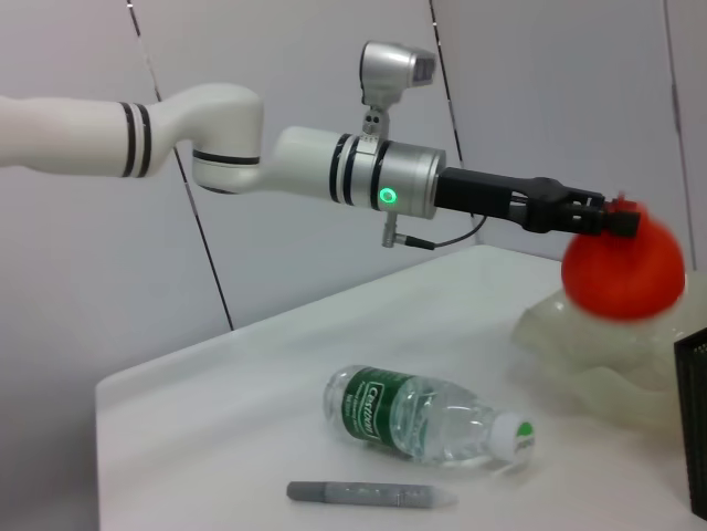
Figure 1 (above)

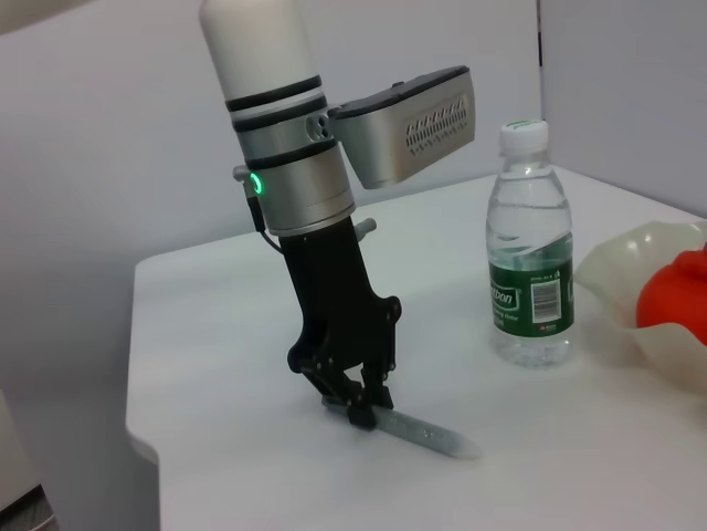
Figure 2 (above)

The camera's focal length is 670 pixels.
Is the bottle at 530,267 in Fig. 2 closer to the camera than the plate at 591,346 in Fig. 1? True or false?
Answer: True.
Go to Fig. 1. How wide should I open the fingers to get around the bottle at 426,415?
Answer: 63 mm.
